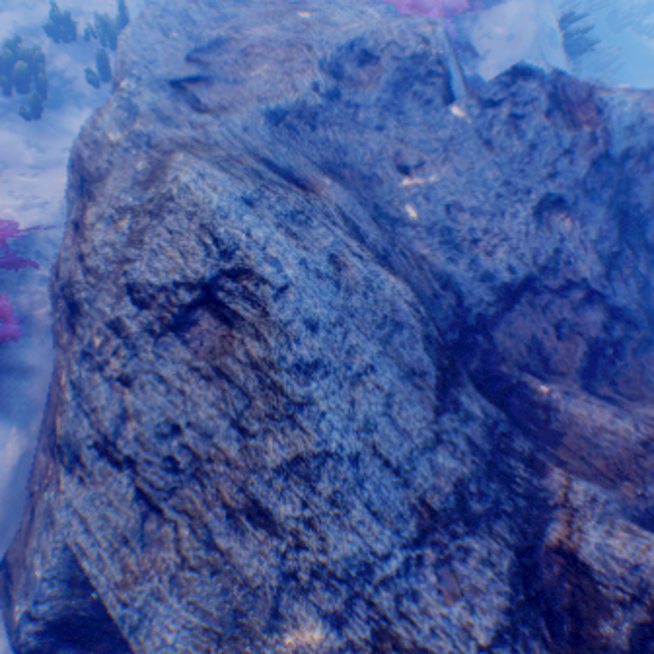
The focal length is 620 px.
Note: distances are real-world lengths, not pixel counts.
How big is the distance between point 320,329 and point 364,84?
3410 millimetres

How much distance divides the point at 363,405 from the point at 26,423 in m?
3.91

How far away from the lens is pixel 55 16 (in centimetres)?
1077

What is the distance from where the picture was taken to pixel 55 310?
217 inches

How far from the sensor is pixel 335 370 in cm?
417

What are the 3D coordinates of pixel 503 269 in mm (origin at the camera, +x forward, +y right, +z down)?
(5816, 1626, -566)

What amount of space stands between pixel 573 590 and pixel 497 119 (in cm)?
433

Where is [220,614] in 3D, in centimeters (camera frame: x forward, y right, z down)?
(435, -71, 186)

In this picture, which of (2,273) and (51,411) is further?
(2,273)

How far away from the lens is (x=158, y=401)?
4.53 metres

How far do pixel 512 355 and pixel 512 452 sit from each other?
1.36 meters

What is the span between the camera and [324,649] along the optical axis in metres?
4.05

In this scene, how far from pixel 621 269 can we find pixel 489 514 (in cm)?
339

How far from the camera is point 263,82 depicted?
6300mm

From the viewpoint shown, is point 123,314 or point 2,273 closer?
point 123,314

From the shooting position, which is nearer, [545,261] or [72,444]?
[72,444]

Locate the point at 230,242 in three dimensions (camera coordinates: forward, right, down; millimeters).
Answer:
(4312, -680, -615)

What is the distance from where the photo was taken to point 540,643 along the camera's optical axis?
4.00 metres

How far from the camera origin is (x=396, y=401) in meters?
4.22

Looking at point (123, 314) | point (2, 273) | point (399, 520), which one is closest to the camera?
point (399, 520)

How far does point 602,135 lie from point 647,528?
159 inches

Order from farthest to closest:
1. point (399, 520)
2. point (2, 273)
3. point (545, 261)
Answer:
point (2, 273), point (545, 261), point (399, 520)

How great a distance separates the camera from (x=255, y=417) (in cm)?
431
